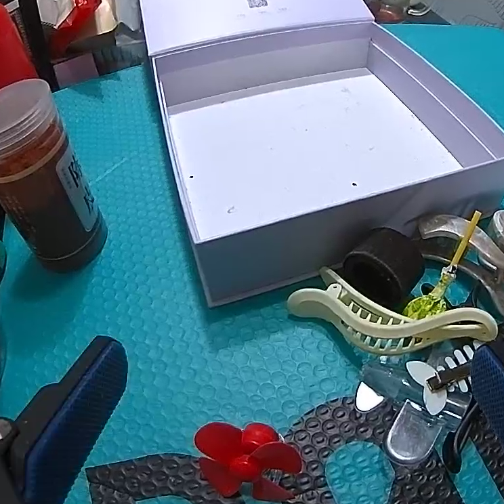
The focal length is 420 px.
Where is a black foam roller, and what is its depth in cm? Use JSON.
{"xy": [381, 263], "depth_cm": 21.1}
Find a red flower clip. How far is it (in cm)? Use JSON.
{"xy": [246, 459], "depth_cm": 15.7}
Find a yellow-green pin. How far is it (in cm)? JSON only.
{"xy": [432, 300], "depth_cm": 20.9}
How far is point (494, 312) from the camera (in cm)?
23.3
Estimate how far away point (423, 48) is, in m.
0.448
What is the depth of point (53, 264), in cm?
24.4
